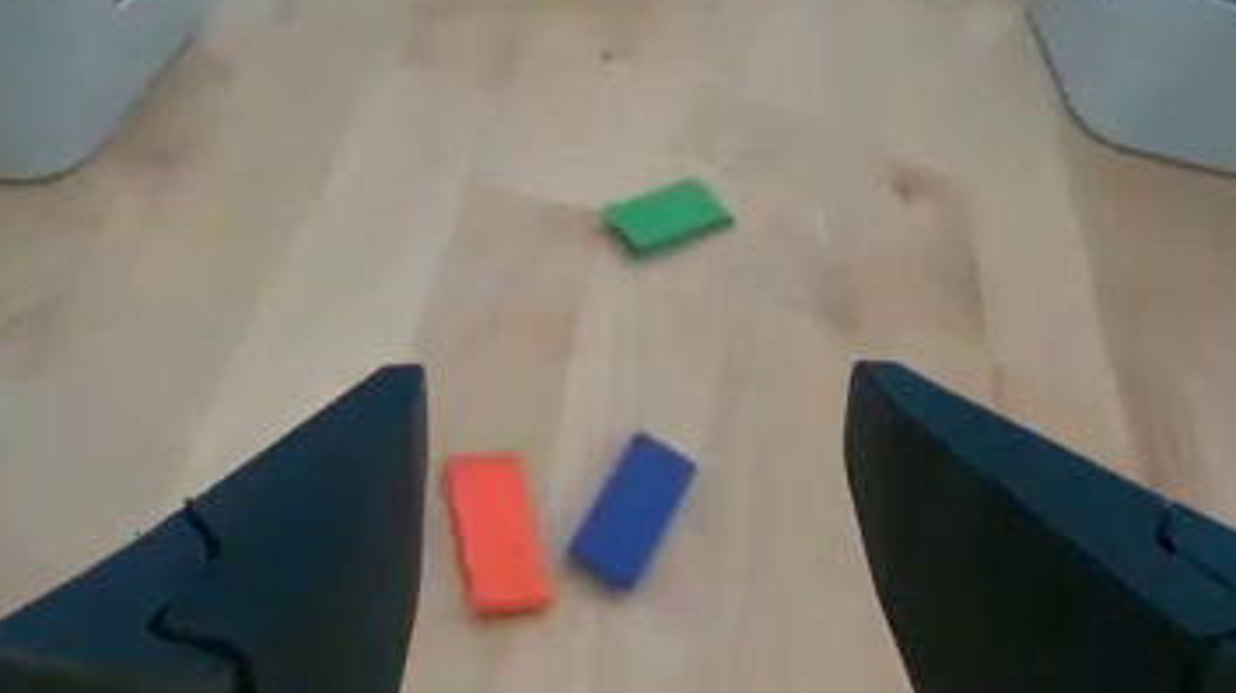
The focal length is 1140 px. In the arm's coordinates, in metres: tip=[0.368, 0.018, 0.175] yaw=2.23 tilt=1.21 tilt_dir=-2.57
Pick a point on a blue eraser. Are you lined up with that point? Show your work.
Blue eraser: pixel (621, 530)
Going straight down, the gripper lands: below the picture
Error right in the picture ≈ 0.049 m
Error up in the picture ≈ 0.104 m
Picture right, in the arm's axes = (cos(yaw), sin(yaw)) = (cos(2.23), sin(2.23)) = (-0.612, 0.790)
Picture up, in the arm's axes = (-sin(yaw), cos(yaw)) = (-0.790, -0.612)
Move = error right * picture right + error up * picture up = 0.049 * (-0.612, 0.790) + 0.104 * (-0.790, -0.612) = (-0.112, -0.025) m
Goal = tip + move = (0.368, 0.018) + (-0.112, -0.025) = (0.256, -0.007) m
Length of the move = sqrt((-0.112)^2 + (-0.025)^2) = 0.115 m
Lined up (within 0.02 m)? 0.115 >= 0.02, so no
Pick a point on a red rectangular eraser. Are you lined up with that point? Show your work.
Red rectangular eraser: pixel (488, 491)
Going straight down, the gripper lands: below the picture
Error right in the picture ≈ 0.012 m
Error up in the picture ≈ 0.112 m
Picture right, in the arm's axes = (cos(yaw), sin(yaw)) = (cos(2.23), sin(2.23)) = (-0.612, 0.790)
Picture up, in the arm's axes = (-sin(yaw), cos(yaw)) = (-0.790, -0.612)
Move = error right * picture right + error up * picture up = 0.012 * (-0.612, 0.790) + 0.112 * (-0.790, -0.612) = (-0.096, -0.059) m
Goal = tip + move = (0.368, 0.018) + (-0.096, -0.059) = (0.272, -0.041) m
Length of the move = sqrt((-0.096)^2 + (-0.059)^2) = 0.113 m
Lined up (within 0.02 m)? 0.113 >= 0.02, so no
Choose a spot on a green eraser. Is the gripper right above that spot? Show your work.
Green eraser: pixel (667, 215)
Going straight down, the gripper lands: below the picture
Error right in the picture ≈ 0.070 m
Error up in the picture ≈ 0.231 m
Picture right, in the arm's axes = (cos(yaw), sin(yaw)) = (cos(2.23), sin(2.23)) = (-0.612, 0.790)
Picture up, in the arm's axes = (-sin(yaw), cos(yaw)) = (-0.790, -0.612)
Move = error right * picture right + error up * picture up = 0.070 * (-0.612, 0.790) + 0.231 * (-0.790, -0.612) = (-0.225, -0.086) m
Goal = tip + move = (0.368, 0.018) + (-0.225, -0.086) = (0.143, -0.068) m
Length of the move = sqrt((-0.225)^2 + (-0.086)^2) = 0.241 m
Lined up (within 0.02 m)? 0.241 >= 0.02, so no
